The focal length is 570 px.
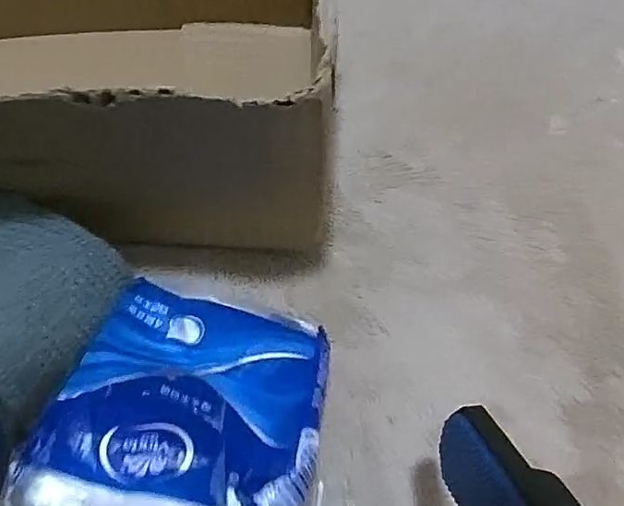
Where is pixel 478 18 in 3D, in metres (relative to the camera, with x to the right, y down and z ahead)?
(0.086, -0.115, 0.259)

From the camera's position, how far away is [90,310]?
13.8 centimetres

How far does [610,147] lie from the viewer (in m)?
0.22

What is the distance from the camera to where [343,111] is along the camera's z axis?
21.5cm

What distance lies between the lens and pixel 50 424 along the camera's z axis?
0.11 m

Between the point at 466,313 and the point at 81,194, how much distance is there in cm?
11.9

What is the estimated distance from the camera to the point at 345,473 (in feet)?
0.48

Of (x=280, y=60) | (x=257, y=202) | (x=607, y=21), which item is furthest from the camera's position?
(x=607, y=21)

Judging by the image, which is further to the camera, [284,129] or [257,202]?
[257,202]

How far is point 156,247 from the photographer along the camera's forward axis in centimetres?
17.5

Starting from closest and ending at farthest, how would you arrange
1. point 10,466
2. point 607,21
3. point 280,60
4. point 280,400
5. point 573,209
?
point 10,466 → point 280,400 → point 573,209 → point 280,60 → point 607,21

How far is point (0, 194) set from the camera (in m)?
0.14

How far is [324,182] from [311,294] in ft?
0.13

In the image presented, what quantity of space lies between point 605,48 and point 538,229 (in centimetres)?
14.1

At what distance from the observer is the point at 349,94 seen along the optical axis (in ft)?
0.73

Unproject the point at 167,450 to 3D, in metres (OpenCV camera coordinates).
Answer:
(-0.030, 0.042, 0.113)

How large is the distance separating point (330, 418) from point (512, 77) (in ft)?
0.56

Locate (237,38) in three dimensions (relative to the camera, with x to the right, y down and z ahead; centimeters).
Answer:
(-2.9, -8.9, 22.3)

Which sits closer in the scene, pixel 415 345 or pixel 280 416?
pixel 280 416

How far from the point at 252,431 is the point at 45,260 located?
70mm

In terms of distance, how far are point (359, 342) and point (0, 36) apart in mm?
213

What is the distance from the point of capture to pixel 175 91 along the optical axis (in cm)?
11.5

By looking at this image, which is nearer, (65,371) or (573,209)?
(65,371)
